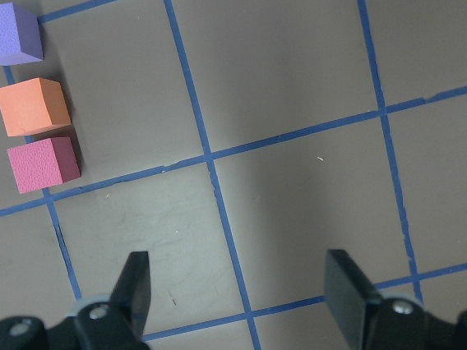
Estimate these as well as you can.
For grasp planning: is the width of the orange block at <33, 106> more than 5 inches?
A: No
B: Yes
A
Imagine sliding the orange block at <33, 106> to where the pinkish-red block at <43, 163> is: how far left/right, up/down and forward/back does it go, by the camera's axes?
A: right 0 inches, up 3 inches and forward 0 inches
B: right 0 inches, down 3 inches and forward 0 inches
B
